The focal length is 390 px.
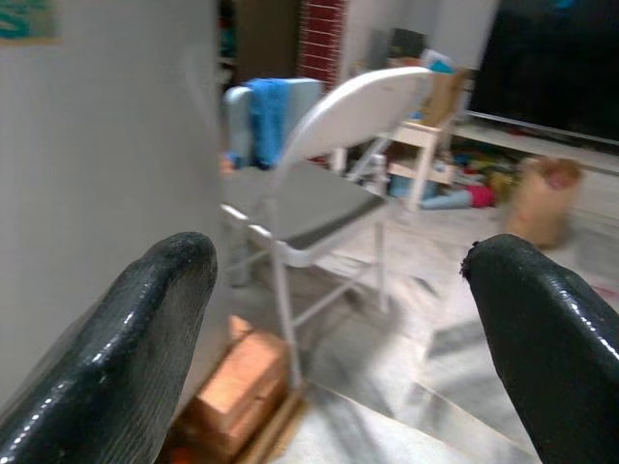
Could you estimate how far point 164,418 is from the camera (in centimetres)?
7.6

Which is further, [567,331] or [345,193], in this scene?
[345,193]

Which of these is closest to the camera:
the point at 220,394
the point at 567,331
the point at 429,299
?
the point at 567,331

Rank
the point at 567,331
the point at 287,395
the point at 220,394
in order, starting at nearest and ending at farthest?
the point at 567,331
the point at 220,394
the point at 287,395

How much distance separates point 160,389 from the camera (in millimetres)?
71

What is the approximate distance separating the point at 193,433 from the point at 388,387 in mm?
466

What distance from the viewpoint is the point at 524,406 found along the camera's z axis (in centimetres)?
7.8

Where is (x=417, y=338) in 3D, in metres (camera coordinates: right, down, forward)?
(0.304, 0.315, 1.104)

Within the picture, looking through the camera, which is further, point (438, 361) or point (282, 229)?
point (438, 361)

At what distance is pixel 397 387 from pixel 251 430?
38.6 centimetres

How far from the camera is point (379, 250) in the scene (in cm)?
110.8

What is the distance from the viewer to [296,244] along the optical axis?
79.7 centimetres

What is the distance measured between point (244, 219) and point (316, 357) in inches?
16.97

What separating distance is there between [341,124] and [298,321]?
445mm

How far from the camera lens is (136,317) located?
0.062m

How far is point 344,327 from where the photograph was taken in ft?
3.665

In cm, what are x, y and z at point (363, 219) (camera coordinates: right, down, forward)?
(12.4, -1.7, 91.0)

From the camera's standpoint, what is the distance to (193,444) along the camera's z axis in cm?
77.4

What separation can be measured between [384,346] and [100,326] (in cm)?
108.3

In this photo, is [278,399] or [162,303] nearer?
[162,303]

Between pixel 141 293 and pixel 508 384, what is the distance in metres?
0.077

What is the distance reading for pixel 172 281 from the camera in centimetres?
7.3

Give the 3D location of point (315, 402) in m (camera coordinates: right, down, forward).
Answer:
(0.014, 0.409, 0.912)
